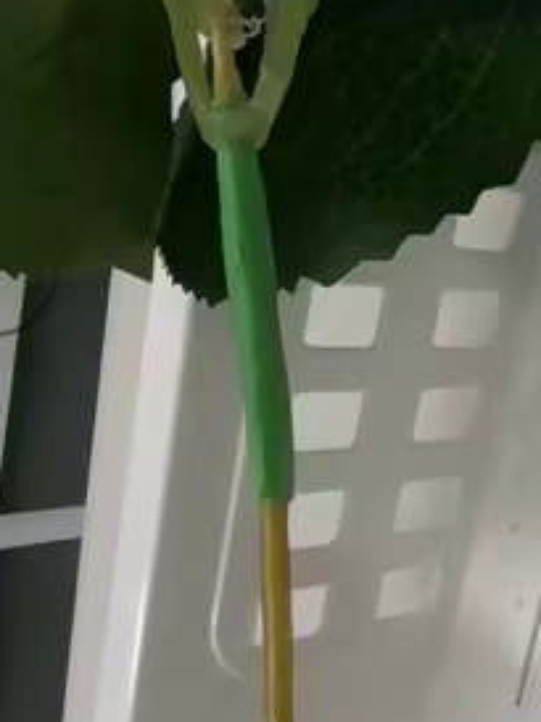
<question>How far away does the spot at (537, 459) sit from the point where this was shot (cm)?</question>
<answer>About 27.7 centimeters.</answer>
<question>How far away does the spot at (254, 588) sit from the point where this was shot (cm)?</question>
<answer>About 25.0 centimeters.</answer>
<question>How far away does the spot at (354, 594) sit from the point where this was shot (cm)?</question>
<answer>About 27.2 centimeters.</answer>
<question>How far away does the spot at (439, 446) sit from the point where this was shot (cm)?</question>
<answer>About 27.5 centimeters.</answer>
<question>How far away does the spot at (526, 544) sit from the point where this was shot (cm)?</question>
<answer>About 28.1 centimeters.</answer>
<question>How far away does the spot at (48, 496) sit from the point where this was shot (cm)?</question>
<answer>About 205.0 centimeters.</answer>
